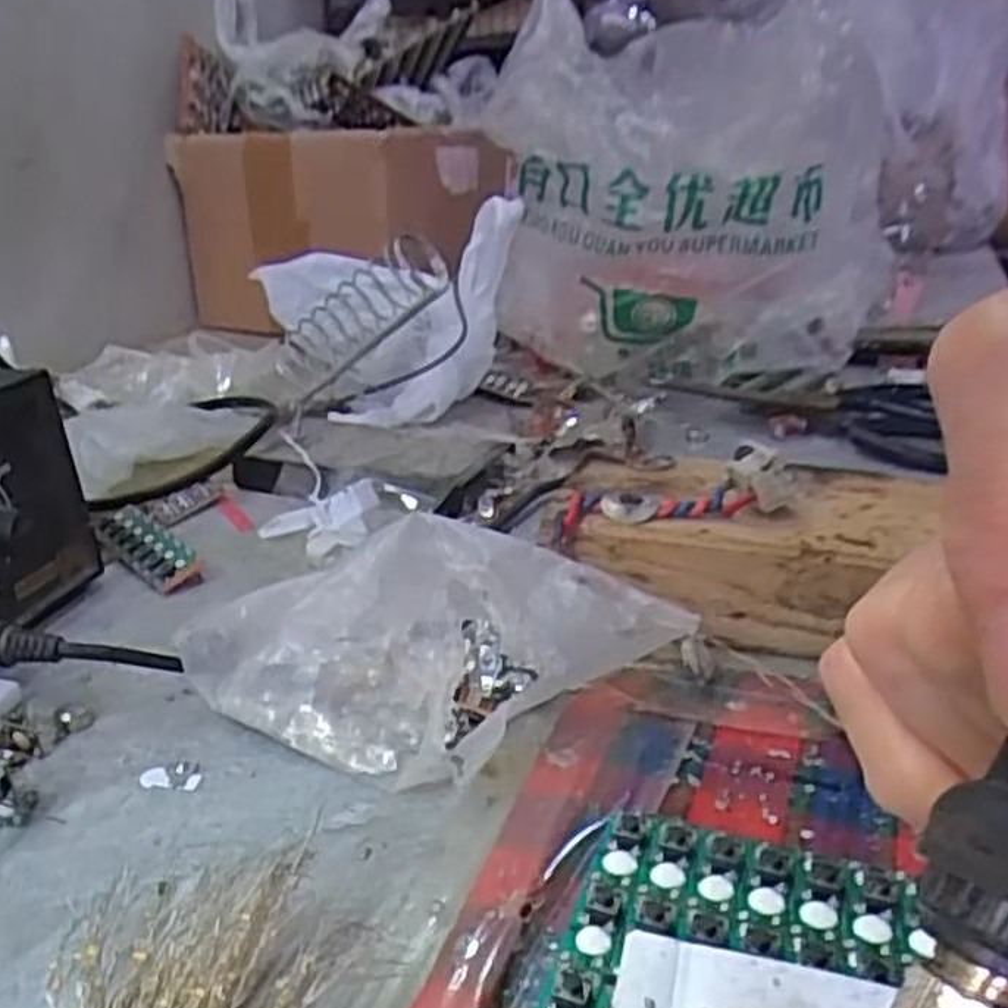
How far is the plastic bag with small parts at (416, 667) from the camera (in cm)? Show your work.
Edges: (176, 644), (696, 620)
Real size ≈ 14.8 cm
Apparent size = √((696 − 176)² + (644 − 620)²) = 521 px
Focal length ≈ 1030 px
Distance from the camera = focal length × real size / apparent size = 1030 × 14.8 / 521 = 29.3 cm
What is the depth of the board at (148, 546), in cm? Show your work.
Edges: (99, 514), (188, 587)
Real size ≈ 4.7 cm
Apparent size = √((188 − 99)² + (587 − 514)²) = 115 px
Distance from the camera = focal length × real size / apparent size = 1030 × 4.7 / 115 = 42.1 cm
